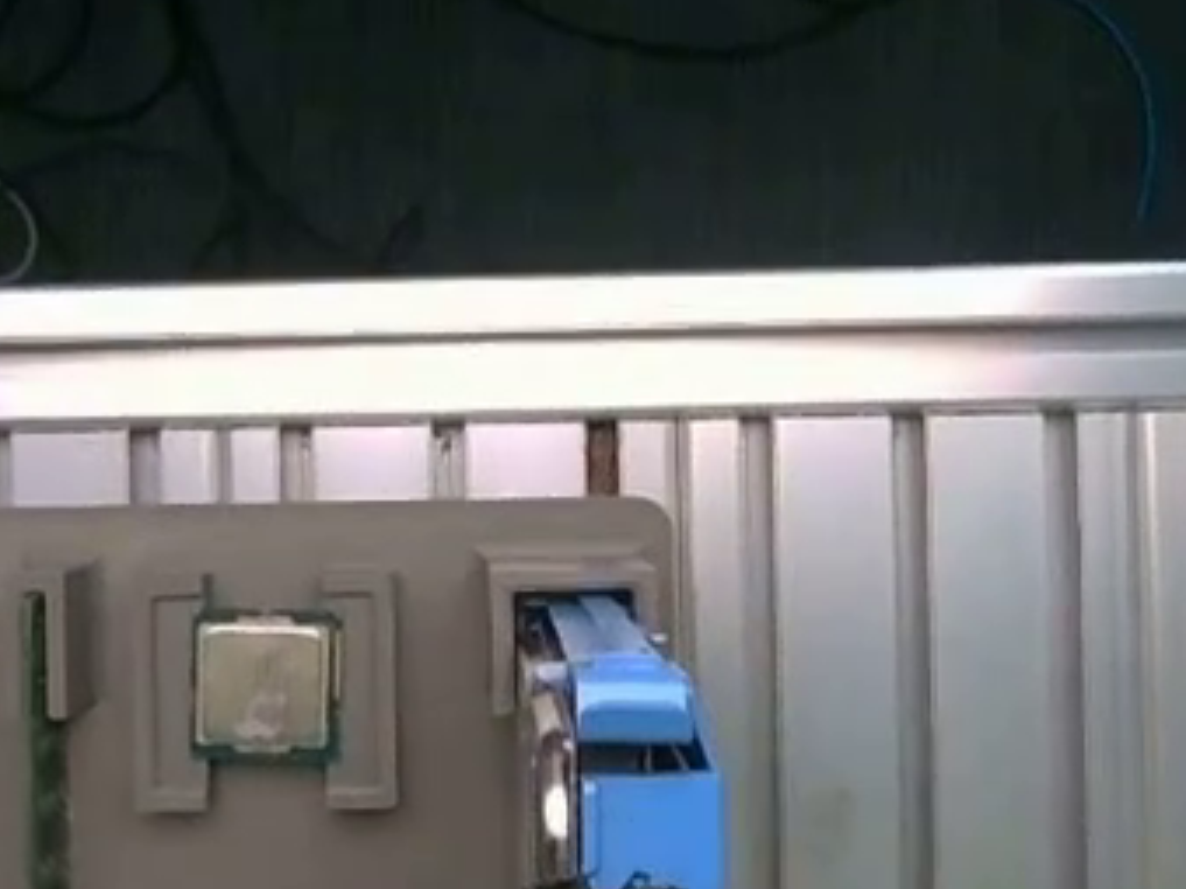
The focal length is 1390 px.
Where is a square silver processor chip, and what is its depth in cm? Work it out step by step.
Pixel: (267, 670)
Edge pixels: (265, 614), (265, 757)
Apparent span = 757 - 614 = 143 px
Actual span ~ 3.5 cm
Distance from the camera = focal length * actual span / apparent span = 1390 * 3.5 / 143 = 34.0 cm
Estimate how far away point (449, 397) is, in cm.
35.9
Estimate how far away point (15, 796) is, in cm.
34.9
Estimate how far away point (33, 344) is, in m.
0.361
